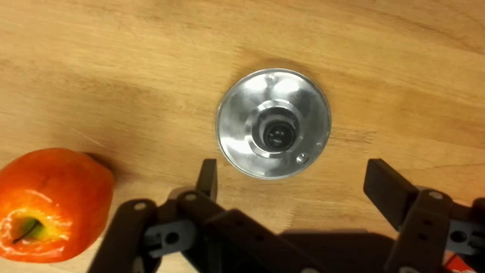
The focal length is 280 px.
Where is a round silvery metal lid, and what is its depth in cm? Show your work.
Location: (273, 122)
Edge pixels: (232, 164), (313, 83)
Size in pixels = sqrt((313 - 232)^2 + (164 - 83)^2) = 115 px
True size ≈ 9.5 cm
Depth = focal length * true size / size in pixels = 280 * 9.5 / 115 = 23.1 cm
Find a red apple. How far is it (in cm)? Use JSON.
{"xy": [56, 184], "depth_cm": 17.8}
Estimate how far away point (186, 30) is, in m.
0.214
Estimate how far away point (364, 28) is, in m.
0.218
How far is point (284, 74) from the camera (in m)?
0.219
